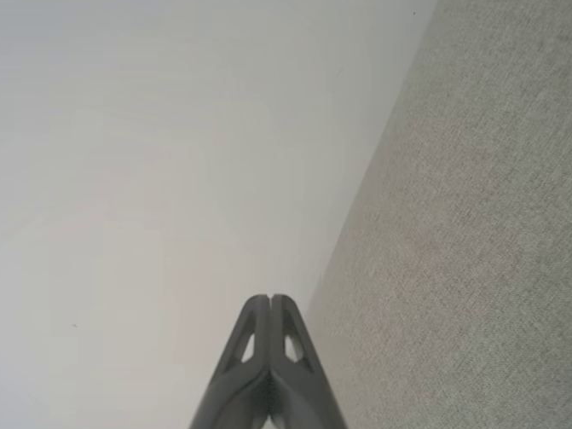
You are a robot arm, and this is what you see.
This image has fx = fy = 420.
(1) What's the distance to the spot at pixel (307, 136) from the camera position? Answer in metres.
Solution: 0.562m
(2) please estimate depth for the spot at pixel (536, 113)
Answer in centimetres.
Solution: 19.7cm
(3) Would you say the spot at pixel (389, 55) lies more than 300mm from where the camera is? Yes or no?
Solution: yes
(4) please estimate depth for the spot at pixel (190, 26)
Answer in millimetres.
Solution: 499mm
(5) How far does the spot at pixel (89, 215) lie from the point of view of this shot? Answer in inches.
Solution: 22.8in
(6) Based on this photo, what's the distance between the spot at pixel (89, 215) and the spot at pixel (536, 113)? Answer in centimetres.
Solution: 54.8cm
